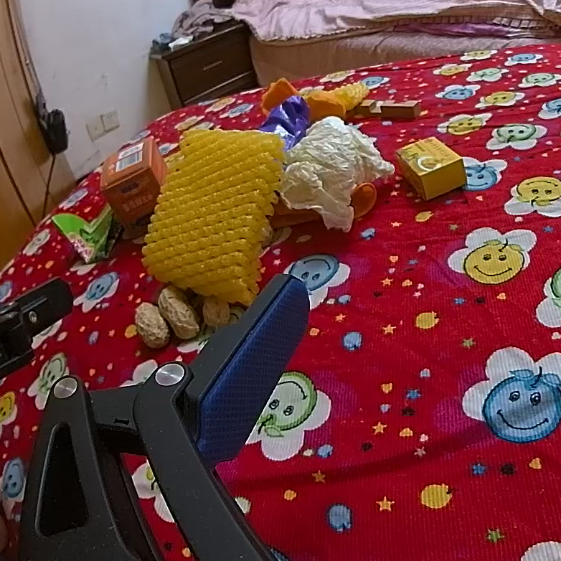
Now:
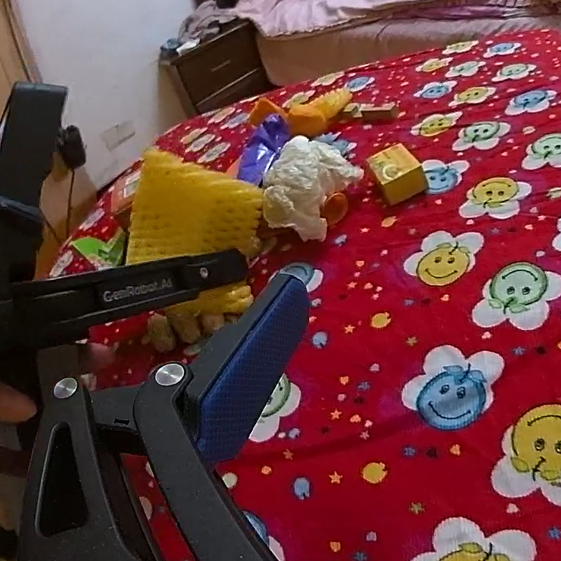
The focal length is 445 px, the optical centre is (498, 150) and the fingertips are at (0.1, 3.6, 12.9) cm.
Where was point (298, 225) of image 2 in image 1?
[325, 209]
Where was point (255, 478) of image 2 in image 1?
[276, 505]
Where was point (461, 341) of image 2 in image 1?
[528, 342]
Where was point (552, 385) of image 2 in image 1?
out of view
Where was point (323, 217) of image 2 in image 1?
[352, 205]
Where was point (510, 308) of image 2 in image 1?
out of view
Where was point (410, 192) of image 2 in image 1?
[446, 187]
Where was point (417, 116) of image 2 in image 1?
[443, 115]
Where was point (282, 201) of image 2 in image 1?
[310, 180]
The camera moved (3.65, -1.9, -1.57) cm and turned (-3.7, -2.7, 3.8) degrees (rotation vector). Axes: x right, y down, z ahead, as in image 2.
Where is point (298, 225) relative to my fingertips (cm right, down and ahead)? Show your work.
Match in image 1: (325, 209)
Lens distortion: too large to triangulate
Estimated depth ≈ 22.6 cm
Right of the camera ≈ -11.1 cm
Down from the camera ≈ 4.2 cm
Offset = (right, down, depth) - fingertips = (-11.1, 4.2, 22.6) - (0.1, 3.6, 12.9) = (-11.2, 0.6, 9.7) cm
Would the fingertips close on that exact spot? no
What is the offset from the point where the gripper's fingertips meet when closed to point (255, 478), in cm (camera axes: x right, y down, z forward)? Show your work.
Match in image 1: (276, 505)
Lens distortion: too large to triangulate
Estimated depth ≈ 11.6 cm
Right of the camera ≈ -9.3 cm
Down from the camera ≈ 12.6 cm
Offset = (right, down, depth) - fingertips = (-9.3, 12.6, 11.6) - (0.1, 3.6, 12.9) = (-9.4, 9.0, -1.3) cm
Would the fingertips close on that exact spot? no
